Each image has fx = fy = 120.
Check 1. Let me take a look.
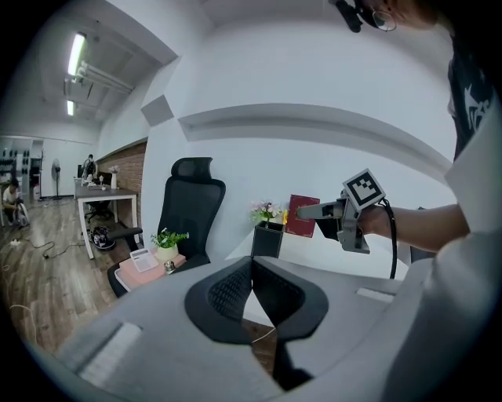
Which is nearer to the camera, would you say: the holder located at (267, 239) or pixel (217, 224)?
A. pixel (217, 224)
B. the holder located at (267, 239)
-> B
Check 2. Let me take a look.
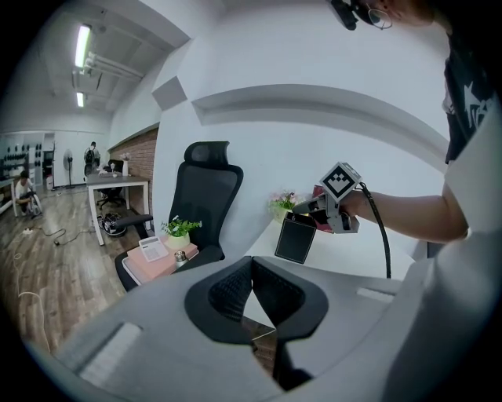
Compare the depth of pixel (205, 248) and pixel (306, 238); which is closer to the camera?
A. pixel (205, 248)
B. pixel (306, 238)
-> B
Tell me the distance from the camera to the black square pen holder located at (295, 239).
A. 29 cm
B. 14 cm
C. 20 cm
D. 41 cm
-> A
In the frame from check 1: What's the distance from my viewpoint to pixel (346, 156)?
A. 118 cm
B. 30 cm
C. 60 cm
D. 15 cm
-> C
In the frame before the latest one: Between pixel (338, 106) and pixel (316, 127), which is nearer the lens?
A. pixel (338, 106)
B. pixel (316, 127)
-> A
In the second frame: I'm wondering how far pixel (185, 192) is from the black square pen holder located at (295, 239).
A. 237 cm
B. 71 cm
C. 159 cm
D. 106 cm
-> B
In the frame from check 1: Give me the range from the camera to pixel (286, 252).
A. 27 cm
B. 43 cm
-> B
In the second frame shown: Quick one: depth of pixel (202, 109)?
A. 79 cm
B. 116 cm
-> A
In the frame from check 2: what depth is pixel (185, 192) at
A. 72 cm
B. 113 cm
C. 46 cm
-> A
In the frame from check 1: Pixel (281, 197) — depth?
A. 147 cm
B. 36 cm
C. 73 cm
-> C
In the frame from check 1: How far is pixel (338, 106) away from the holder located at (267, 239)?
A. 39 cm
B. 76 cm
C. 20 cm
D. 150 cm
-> B
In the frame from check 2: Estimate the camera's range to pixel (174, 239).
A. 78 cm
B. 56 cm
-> B
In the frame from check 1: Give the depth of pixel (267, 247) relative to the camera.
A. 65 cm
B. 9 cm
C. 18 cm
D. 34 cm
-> D
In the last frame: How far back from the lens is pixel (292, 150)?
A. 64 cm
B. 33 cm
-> A
